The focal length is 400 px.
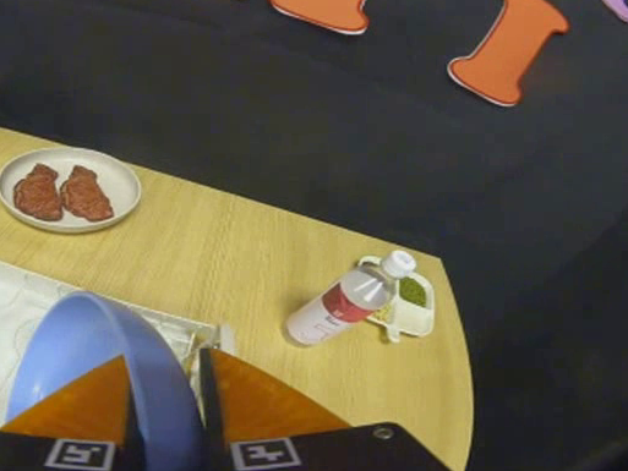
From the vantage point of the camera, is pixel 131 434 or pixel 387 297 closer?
pixel 131 434

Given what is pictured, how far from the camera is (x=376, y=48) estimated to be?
20.62 inches

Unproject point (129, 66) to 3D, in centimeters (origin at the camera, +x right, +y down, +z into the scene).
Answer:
(-26.2, -30.0, 51.2)

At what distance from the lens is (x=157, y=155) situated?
62.3 centimetres

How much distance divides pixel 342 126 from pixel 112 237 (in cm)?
39.3

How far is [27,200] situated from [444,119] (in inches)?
24.88

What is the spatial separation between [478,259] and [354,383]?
48.9cm

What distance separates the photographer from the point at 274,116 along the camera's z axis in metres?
0.593

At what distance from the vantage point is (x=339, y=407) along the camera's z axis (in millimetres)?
451

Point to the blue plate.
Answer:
[85, 349]

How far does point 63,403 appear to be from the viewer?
87 millimetres

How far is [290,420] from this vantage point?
3.85 inches

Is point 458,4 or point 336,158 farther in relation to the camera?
point 336,158

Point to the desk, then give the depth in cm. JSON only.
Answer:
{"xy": [225, 251], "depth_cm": 53.9}

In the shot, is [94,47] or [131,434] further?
[94,47]

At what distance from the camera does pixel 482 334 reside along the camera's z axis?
3.278 feet

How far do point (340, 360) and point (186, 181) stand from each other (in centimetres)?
38.1

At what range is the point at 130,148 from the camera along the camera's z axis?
1.998ft

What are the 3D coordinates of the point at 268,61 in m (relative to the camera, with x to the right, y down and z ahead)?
(-0.048, -0.285, 0.531)
